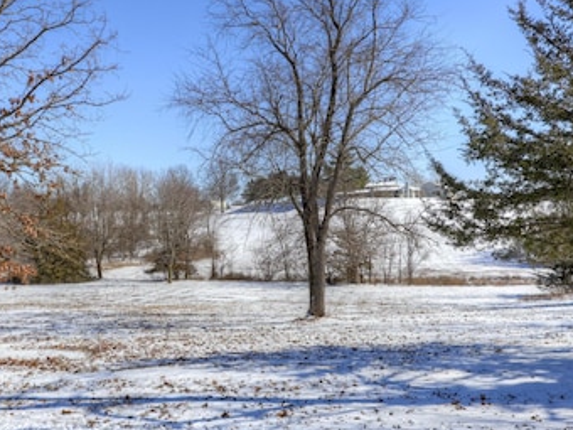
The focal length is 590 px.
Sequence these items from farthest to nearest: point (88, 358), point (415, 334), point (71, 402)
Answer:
point (415, 334)
point (88, 358)
point (71, 402)

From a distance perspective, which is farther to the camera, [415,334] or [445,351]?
[415,334]

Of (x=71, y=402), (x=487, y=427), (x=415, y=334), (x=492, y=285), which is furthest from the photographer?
(x=492, y=285)

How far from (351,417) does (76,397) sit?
3681 millimetres

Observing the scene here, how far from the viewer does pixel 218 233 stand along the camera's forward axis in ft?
175

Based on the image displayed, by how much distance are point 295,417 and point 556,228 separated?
709cm

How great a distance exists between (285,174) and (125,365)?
31.4 feet

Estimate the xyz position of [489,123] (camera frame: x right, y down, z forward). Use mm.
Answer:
(3535, -1606, 10789)

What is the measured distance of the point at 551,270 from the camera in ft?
127

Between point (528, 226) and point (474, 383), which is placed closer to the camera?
point (474, 383)

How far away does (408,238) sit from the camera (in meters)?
18.6

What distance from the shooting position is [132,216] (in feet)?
190

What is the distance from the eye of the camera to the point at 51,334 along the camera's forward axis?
16.2 metres

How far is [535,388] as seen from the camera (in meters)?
8.12

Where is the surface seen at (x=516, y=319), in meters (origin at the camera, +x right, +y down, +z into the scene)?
(6.91, 3.17, 18.80)

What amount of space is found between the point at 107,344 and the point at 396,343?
21.7 feet

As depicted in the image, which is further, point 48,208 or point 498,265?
point 498,265

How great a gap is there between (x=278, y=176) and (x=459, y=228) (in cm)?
775

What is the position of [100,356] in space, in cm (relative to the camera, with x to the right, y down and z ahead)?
(-376, 286, 1159)

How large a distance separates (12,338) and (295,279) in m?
30.9

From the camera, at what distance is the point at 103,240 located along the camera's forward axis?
5117 cm

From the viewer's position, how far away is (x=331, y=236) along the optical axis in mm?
39860

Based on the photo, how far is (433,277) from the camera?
151ft
